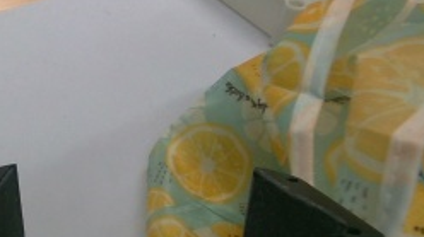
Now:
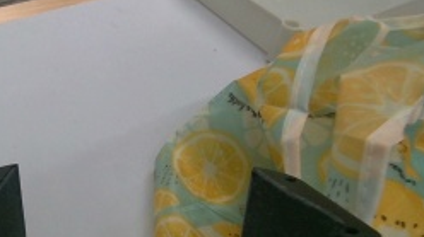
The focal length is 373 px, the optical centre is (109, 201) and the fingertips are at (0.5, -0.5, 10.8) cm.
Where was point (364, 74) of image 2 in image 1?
[385, 54]
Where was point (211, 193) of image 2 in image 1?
[209, 191]
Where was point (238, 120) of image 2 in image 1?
[237, 111]
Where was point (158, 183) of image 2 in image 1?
[151, 182]
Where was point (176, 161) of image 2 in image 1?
[171, 157]
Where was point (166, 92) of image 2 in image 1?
[162, 83]
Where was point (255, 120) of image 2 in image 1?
[255, 110]
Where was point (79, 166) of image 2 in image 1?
[70, 164]
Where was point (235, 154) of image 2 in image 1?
[234, 148]
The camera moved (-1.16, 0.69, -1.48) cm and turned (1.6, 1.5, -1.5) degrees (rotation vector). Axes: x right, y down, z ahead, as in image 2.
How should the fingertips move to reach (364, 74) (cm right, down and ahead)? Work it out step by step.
In image 1: (385, 54)
Lens distortion: small
With the camera's turn undone = (385, 54) rotated by (-1.6, -1.5, 1.5) degrees = (371, 75)
Parallax in x = 371 - 364 = 7 px, too small to triangulate
Depth ≈ 17.9 cm
Right of the camera ≈ 12.4 cm
Down from the camera ≈ -6.2 cm
Offset = (right, down, depth) - fingertips = (12.4, -6.2, 17.9) - (0.5, -0.5, 10.8) = (11.9, -5.7, 7.1) cm
Is that point where the fingertips would close? no
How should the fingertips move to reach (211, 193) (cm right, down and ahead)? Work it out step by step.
In image 1: (209, 191)
Lens distortion: small
With the camera's turn undone = (209, 191) rotated by (-1.6, -1.5, 1.5) degrees = (199, 204)
Parallax in x = 199 - 211 = -12 px
Pixels from centre = 199 - 109 = 90 px
Depth = (focal length * move right - pixels from centre * move ahead) / parallax = (373 * (-1.16) - 90 * (-1.48)) / (-12) = (-432.68 - (-133.2)) / (-12) = -299.48 / (-12) = 25.0 cm
Right of the camera = (x - centre x) * depth / focal length = (211 - 109) * 25.0 / 373 = 6.8 cm
Down from the camera = (y - centre y) * depth / focal length = (193 - 201) * 25.0 / 373 = -0.5 cm
Offset = (right, down, depth) - fingertips = (6.8, -0.5, 25.0) - (0.5, -0.5, 10.8) = (6.3, 0.0, 14.2) cm
Is that point where the fingertips would close? no
